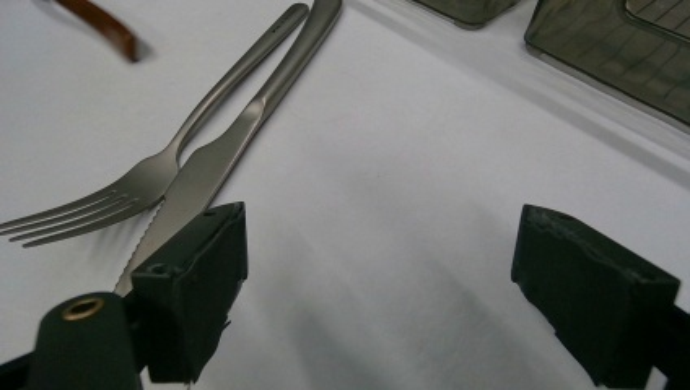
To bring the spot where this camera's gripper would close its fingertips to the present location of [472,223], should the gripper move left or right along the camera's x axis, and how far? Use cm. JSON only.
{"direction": "right", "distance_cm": 3.8}

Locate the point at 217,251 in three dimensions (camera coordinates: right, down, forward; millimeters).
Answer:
(-27, 12, 74)

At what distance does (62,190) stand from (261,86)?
9.9cm

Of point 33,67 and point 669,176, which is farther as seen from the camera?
point 33,67

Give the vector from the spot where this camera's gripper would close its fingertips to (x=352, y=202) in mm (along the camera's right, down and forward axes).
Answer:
(-6, -4, 25)

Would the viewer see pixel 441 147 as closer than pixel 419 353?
No

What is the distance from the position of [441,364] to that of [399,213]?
53 mm

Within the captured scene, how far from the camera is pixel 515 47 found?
18.8cm

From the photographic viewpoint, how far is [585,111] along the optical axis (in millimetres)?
160

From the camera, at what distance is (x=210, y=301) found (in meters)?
0.072

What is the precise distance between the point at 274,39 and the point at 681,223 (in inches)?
7.90

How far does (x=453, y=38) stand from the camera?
195 millimetres

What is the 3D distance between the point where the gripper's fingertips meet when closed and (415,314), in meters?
0.035

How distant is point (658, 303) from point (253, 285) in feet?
0.344

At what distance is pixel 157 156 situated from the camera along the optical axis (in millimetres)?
154

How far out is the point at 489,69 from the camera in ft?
0.588

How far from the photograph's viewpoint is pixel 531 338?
107 millimetres

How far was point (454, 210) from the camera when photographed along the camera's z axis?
0.438 feet

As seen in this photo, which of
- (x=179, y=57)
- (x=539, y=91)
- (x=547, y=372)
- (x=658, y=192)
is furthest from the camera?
(x=179, y=57)

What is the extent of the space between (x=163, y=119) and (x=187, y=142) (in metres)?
0.022

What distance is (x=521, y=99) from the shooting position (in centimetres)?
16.6

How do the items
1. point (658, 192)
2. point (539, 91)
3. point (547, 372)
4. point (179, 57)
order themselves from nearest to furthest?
point (547, 372)
point (658, 192)
point (539, 91)
point (179, 57)

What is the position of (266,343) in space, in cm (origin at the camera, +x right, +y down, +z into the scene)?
(-2.4, 4.6, 11.0)

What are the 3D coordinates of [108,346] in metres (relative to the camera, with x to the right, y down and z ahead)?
(-0.034, 0.022, 0.050)

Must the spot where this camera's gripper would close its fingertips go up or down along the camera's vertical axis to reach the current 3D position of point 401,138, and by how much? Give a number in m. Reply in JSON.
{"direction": "up", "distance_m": 0.031}

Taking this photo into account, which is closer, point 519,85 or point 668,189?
point 668,189

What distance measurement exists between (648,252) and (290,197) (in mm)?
128
